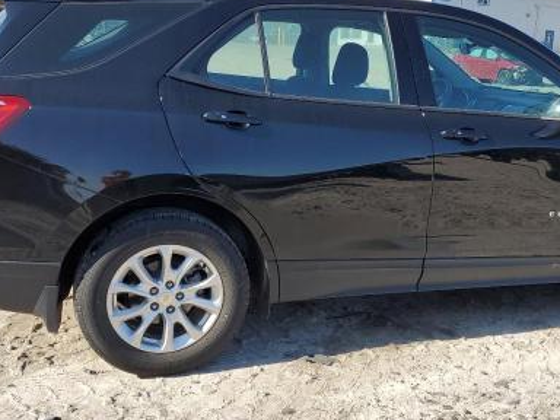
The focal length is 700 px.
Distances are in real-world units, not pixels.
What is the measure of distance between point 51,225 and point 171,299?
24.2 inches

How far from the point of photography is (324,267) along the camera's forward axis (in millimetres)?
3484

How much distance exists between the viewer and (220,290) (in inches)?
131

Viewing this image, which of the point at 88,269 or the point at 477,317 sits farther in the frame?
the point at 477,317

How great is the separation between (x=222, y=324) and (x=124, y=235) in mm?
625

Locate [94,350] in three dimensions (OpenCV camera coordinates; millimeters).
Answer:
(-863, 657, 3372)

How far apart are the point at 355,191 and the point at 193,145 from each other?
2.63 ft

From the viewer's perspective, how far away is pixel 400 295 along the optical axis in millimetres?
4510

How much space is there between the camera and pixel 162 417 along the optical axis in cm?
307

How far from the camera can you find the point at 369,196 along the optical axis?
135 inches

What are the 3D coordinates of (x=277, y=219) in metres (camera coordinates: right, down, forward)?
(-0.01, 0.04, 3.34)

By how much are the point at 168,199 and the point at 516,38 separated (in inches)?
82.4

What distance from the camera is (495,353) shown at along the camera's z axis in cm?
370

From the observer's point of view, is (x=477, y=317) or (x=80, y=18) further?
(x=477, y=317)

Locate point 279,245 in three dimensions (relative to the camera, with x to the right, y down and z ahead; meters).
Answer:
(0.00, 0.17, 3.39)

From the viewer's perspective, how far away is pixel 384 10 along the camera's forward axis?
363cm

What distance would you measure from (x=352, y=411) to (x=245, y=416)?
471 millimetres

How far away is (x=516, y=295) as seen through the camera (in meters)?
4.53

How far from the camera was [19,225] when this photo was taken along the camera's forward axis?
10.3 feet

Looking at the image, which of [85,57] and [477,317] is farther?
[477,317]

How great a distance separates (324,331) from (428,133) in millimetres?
1258
